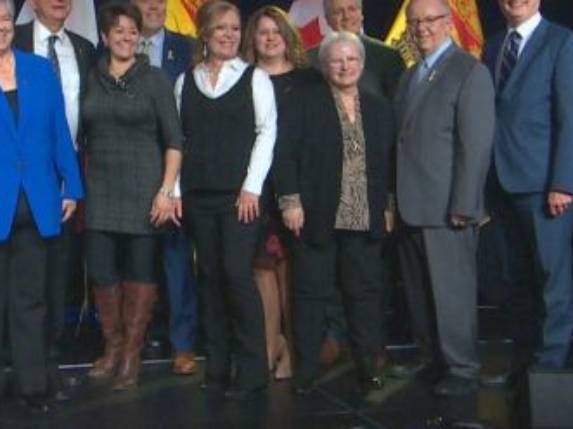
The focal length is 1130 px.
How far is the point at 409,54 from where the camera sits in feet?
19.1

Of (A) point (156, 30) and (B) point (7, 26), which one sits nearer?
(B) point (7, 26)

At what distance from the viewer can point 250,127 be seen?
397 centimetres

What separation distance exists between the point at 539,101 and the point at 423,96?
1.34 ft

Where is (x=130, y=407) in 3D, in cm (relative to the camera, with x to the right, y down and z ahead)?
(-54, 67, 396)

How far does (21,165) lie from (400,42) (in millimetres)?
2816

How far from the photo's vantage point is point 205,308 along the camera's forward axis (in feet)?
13.5

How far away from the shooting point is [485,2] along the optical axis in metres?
6.81

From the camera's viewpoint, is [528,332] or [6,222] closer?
[6,222]

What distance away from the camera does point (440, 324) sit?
165 inches

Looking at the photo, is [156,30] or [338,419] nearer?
[338,419]

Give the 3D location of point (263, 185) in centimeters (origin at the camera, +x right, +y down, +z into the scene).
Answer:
(-8, -10, 412)

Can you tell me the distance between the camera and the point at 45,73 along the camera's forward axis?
374 cm

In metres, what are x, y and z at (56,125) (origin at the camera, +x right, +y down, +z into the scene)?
(-0.77, -0.30, 3.76)

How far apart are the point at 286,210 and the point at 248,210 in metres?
0.15

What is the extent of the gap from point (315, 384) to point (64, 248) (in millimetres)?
1077

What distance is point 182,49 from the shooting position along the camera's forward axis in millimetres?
4833

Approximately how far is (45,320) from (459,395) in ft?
4.96

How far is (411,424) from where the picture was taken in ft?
12.1

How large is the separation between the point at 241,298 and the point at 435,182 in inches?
31.8

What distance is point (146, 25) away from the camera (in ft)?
15.3
